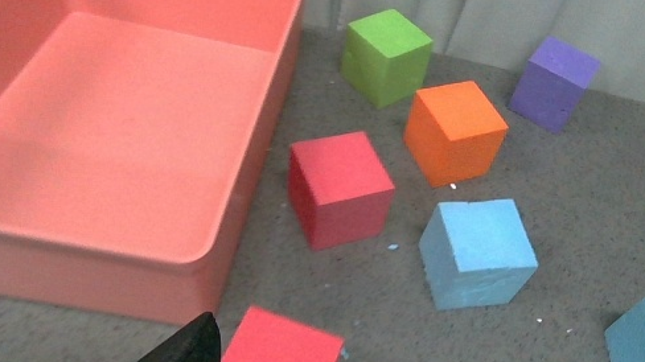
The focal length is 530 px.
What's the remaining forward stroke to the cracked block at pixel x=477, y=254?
Around 0.231 metres to go.
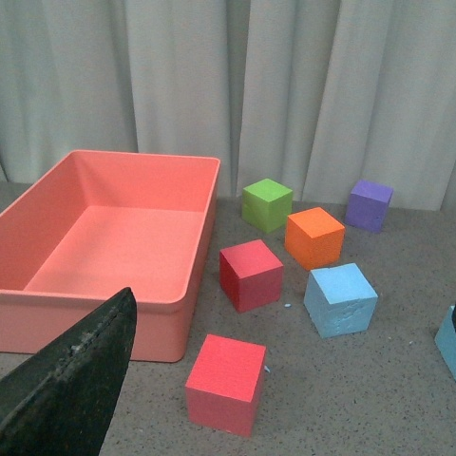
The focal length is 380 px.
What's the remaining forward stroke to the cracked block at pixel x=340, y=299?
Around 0.251 metres to go.
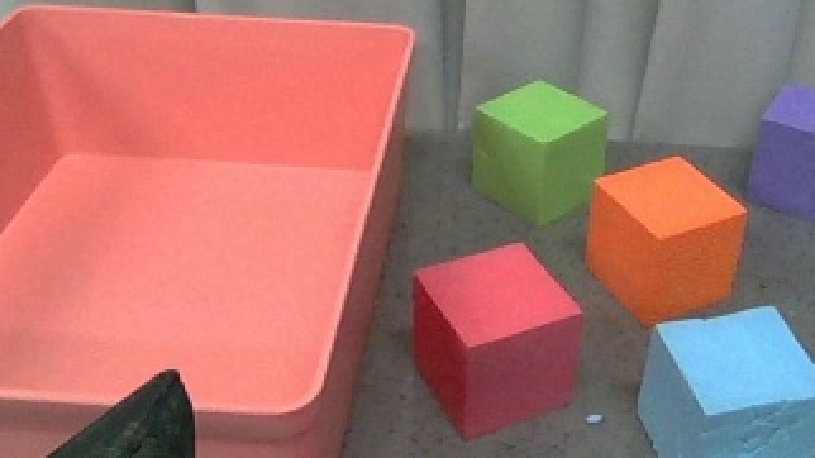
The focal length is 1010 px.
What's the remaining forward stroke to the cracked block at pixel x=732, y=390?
Around 0.259 metres to go.
